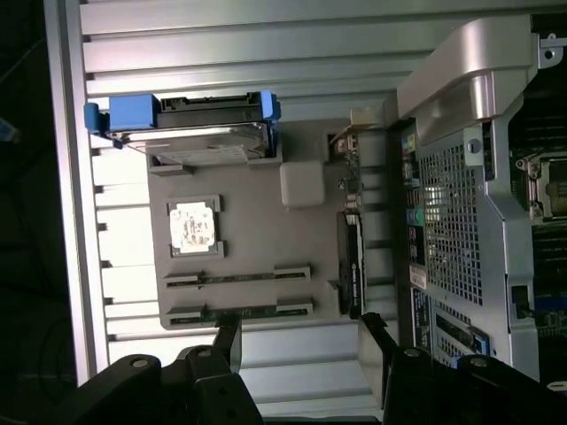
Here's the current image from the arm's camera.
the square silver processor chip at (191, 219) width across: 4.4 cm
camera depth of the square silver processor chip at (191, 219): 34.5 cm
